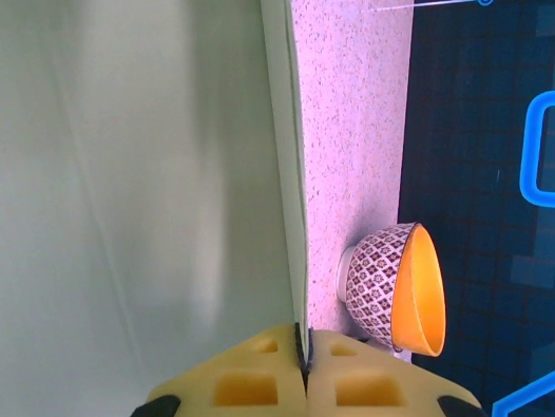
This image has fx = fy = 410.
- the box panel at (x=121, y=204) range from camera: 15.8 centimeters
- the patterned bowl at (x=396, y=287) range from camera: 31.8 centimeters
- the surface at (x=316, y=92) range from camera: 30.0 centimeters
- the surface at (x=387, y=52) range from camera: 43.4 centimeters
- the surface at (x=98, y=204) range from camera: 15.3 centimeters
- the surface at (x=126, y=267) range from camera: 16.3 centimeters
